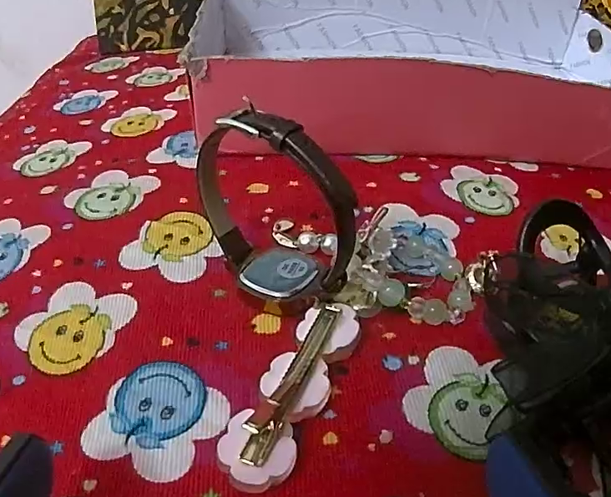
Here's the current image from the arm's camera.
Seen from the camera, point (605, 437) lies at a depth of 4.8 inches.
The camera sees point (303, 204) at a depth of 8.1 inches.
Point (181, 379) lies at roughly 5.5 inches from the camera.
